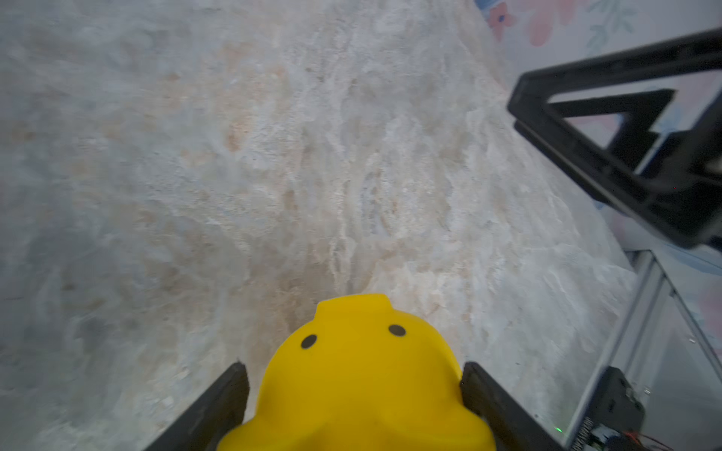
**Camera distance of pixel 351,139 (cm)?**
Around 24.4 centimetres

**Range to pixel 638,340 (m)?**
Around 0.350 metres

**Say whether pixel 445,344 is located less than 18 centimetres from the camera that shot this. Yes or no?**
Yes

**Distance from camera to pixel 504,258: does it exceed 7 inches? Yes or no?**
Yes

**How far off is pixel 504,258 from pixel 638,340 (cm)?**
Around 25.5 centimetres

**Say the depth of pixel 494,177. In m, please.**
Around 0.311 metres

